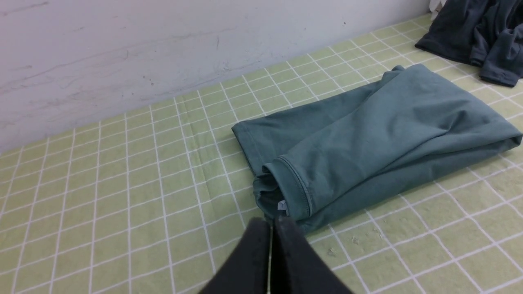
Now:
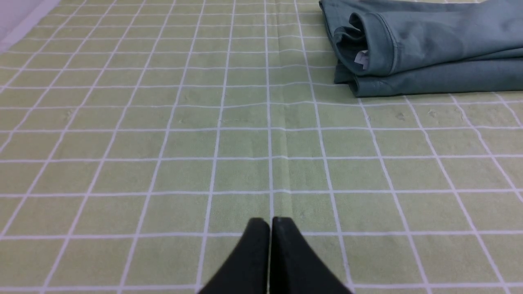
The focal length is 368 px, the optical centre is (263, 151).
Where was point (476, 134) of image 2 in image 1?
[395, 254]
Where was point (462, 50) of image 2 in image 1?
[361, 175]
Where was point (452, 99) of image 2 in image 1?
[369, 216]
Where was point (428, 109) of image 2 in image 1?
[351, 235]
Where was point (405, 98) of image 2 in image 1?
[330, 226]
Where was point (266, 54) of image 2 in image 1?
[199, 207]
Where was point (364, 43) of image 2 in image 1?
[280, 194]
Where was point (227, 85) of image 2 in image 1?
[173, 263]
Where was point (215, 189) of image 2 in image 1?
out of view
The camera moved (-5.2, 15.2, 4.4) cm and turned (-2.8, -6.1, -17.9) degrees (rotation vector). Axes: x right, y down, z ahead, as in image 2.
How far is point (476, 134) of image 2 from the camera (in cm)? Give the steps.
In image 1: (395, 254)
Lens distortion: small
Without the rotation = (395, 254) rotated by (2.8, 6.1, 17.9) degrees = (401, 281)
Disparity in y = 281 − 134 = 147 px
Pixels from centre = 281 − 151 = 130 px
Depth = (focal length × move down − pixels from centre × move ahead) / disparity = (368 × 15.2 − 130 × 4.4) / 147 = (5593.6 − 572) / 147 = 5021.6 / 147 = 34.2 cm
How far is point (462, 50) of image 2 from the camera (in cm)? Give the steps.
In image 1: (361, 175)
Lens distortion: small
Without the rotation = (361, 175) rotated by (2.8, 6.1, 17.9) degrees = (393, 194)
Disparity in y = 194 − 50 = 144 px
Pixels from centre = 194 − 151 = 43 px
Depth = (focal length × move down − pixels from centre × move ahead) / disparity = (368 × 15.2 − 43 × 4.4) / 144 = (5593.6 − 189.2) / 144 = 5404.4 / 144 = 37.5 cm
